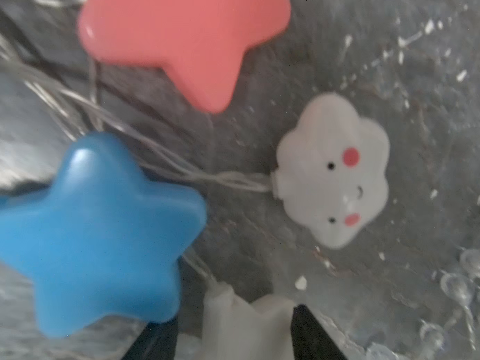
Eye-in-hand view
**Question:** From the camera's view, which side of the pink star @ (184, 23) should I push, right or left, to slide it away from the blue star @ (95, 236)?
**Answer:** left

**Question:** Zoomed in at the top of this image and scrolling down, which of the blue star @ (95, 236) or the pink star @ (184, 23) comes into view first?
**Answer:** the pink star

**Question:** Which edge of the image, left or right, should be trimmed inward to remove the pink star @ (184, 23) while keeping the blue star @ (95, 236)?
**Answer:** right

